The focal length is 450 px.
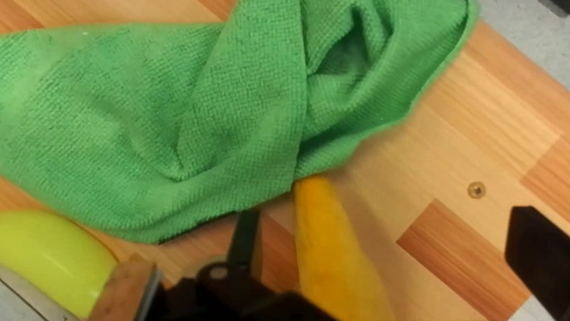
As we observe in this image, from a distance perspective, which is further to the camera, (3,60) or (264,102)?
(3,60)

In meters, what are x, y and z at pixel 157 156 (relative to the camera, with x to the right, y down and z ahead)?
(-0.061, -0.002, 0.224)

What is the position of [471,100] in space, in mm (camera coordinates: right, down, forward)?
(92, -29, 220)

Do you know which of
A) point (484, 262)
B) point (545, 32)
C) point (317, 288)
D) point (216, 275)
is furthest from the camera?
point (545, 32)

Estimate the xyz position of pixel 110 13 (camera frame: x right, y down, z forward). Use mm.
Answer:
(-92, -78, 250)

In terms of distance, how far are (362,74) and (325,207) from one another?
0.06 meters

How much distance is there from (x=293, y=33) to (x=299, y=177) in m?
0.07

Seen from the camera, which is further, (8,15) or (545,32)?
(545,32)

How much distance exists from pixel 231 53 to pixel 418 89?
0.296ft

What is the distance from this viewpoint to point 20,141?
0.746 feet

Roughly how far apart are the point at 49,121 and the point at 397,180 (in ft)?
0.56

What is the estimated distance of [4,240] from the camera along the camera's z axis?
0.749 ft

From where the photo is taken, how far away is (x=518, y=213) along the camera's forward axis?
0.492 ft

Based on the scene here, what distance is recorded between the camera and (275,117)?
208 millimetres

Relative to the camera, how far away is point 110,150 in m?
0.23

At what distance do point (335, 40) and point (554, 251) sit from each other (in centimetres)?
12.2

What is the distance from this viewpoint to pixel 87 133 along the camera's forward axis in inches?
9.06

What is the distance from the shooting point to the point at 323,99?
0.671 ft

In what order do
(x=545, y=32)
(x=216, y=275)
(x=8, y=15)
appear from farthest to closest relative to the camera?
1. (x=545, y=32)
2. (x=8, y=15)
3. (x=216, y=275)

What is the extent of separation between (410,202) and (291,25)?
104 millimetres

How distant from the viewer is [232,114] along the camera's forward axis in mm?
215

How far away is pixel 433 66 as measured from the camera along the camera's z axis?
220 mm
